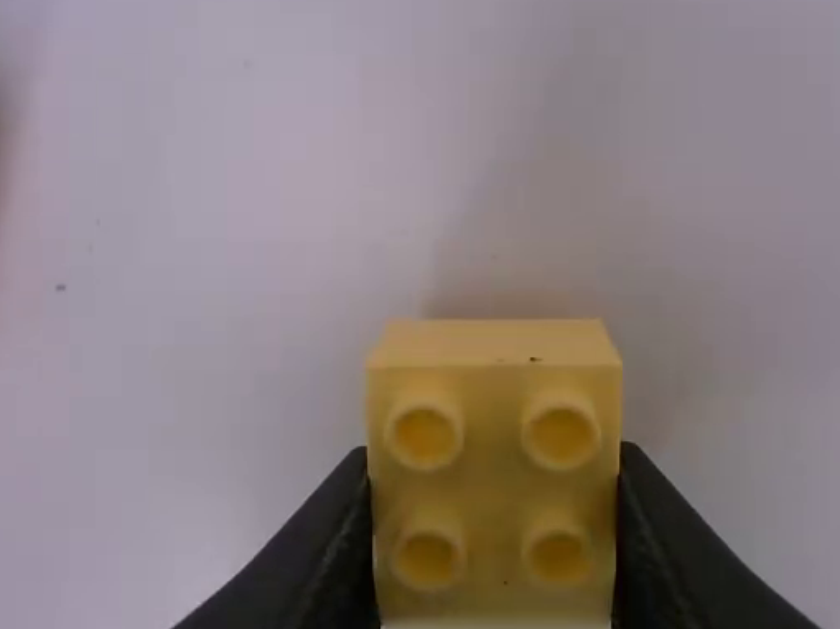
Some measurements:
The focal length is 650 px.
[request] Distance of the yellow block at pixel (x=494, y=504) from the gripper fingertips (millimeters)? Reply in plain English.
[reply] The gap is 14 millimetres.
